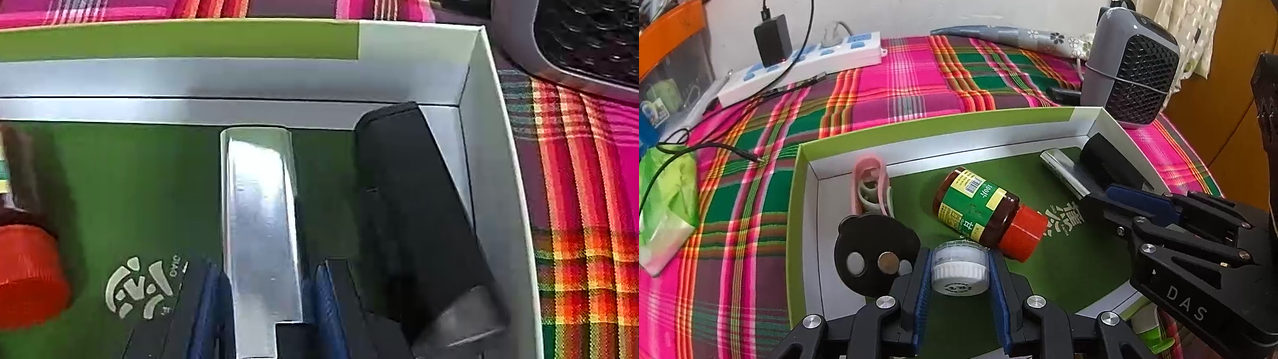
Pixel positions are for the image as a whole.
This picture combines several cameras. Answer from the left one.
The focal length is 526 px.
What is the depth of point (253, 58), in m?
0.16
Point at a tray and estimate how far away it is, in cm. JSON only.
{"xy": [111, 43], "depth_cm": 16.4}
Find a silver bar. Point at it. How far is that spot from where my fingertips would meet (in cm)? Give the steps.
Where the fingertips would meet: pixel (265, 287), depth ~ 12.9 cm
Silver bar: pixel (261, 205), depth ~ 13.9 cm
Ahead = object depth - fingertip depth = 13.9 - 12.9 = 1.0 cm
Right of the fingertips ~ -0.1 cm
Down from the fingertips ~ -2.0 cm
Total distance = sqrt(ahead**2 + right**2 + down**2) = sqrt(1.0**2 + (-0.1)**2 + (-2.0)**2) = 2.2 cm
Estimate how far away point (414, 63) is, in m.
0.15
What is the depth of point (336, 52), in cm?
15.6
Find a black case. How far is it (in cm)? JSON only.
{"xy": [419, 205], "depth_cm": 11.9}
